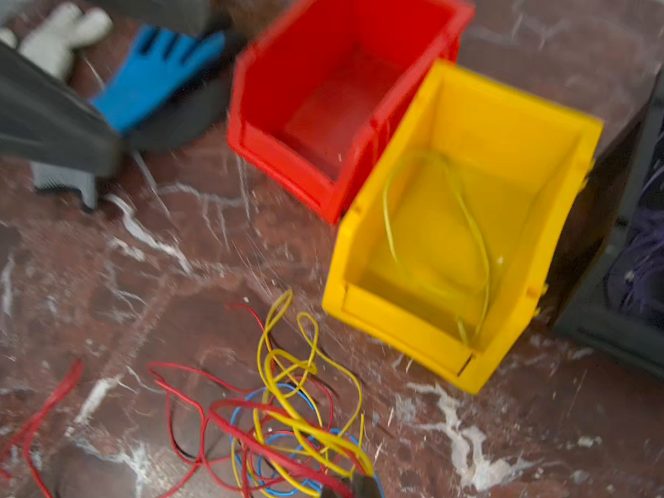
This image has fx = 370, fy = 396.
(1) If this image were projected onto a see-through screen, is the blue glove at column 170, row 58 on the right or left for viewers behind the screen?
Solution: right
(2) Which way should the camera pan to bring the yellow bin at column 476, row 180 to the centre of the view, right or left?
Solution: right
